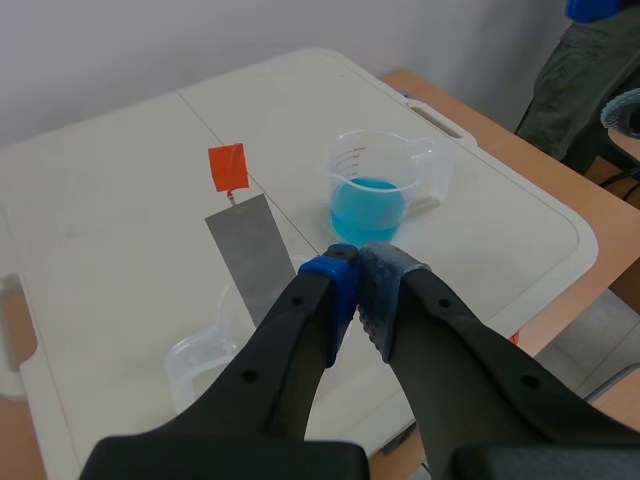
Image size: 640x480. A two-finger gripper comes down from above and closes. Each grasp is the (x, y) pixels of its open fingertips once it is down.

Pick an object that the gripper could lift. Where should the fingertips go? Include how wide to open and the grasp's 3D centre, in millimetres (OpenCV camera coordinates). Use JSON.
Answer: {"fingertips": [[219, 236], [246, 157]], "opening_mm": 67, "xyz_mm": [-54, -32, 236]}

